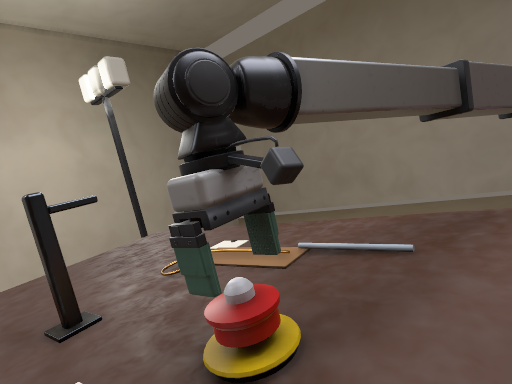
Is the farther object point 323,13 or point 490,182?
point 323,13

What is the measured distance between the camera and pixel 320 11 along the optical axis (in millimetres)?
4065

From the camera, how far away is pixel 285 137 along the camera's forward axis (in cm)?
481.1

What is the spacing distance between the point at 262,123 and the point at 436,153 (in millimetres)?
3912

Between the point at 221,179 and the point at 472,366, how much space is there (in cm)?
26.9

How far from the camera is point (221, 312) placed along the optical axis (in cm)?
33.0

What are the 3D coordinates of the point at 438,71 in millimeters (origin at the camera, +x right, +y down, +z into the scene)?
(287, -190, 492)

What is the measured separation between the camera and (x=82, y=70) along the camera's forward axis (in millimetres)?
3383

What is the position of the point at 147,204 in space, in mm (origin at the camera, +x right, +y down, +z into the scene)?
(-1318, 152, 3792)

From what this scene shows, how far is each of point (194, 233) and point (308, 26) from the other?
4595 mm

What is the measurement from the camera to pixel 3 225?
8.895ft

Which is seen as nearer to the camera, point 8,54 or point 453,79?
point 453,79

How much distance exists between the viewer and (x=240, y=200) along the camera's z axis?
319 millimetres

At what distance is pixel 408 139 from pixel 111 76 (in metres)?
3.307

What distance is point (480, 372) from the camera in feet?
0.830

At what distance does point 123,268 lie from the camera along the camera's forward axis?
2.850 ft

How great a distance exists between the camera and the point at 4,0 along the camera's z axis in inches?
101.77

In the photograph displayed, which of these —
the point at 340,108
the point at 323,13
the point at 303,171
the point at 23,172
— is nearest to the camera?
the point at 340,108

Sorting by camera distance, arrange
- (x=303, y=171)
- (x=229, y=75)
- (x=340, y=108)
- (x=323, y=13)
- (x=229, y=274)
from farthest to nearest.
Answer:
(x=303, y=171)
(x=323, y=13)
(x=229, y=274)
(x=340, y=108)
(x=229, y=75)

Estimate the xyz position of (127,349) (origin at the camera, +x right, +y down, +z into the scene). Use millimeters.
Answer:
(-174, 214, 423)

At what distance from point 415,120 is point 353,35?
1.307 meters

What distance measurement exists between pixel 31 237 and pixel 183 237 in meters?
3.268

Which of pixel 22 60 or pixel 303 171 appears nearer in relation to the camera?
pixel 22 60
